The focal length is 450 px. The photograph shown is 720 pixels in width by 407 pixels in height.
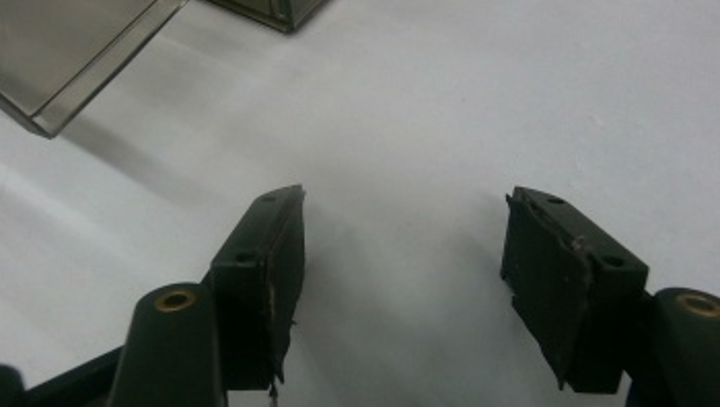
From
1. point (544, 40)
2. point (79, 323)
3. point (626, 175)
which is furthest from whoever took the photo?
point (544, 40)

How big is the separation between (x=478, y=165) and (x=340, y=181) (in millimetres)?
39

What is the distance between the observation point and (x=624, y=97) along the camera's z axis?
13.7 centimetres

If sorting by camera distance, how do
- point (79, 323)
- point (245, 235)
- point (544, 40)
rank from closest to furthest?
point (245, 235)
point (79, 323)
point (544, 40)

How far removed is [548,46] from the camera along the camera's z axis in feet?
0.49

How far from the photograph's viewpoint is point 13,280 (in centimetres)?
10.7

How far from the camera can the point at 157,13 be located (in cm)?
10.3

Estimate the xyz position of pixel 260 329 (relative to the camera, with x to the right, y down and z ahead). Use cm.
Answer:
(-1.5, 1.9, 6.7)

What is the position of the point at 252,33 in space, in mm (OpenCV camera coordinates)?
(-36, -57, 150)

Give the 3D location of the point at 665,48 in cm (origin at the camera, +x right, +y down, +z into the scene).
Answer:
(10.2, -5.2, 14.8)

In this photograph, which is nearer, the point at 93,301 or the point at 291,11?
the point at 93,301

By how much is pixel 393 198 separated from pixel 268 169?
1.39 inches

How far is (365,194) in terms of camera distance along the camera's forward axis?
0.392ft

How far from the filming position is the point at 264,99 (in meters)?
0.14

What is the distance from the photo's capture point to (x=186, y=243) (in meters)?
0.11

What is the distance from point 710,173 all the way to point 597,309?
89mm

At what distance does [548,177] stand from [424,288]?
48 mm

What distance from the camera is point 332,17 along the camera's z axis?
0.505ft

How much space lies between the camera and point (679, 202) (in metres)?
0.12

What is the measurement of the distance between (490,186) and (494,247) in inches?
0.72

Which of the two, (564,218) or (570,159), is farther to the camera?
(570,159)

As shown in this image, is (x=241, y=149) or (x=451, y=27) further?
(x=451, y=27)

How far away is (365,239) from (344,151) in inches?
1.10
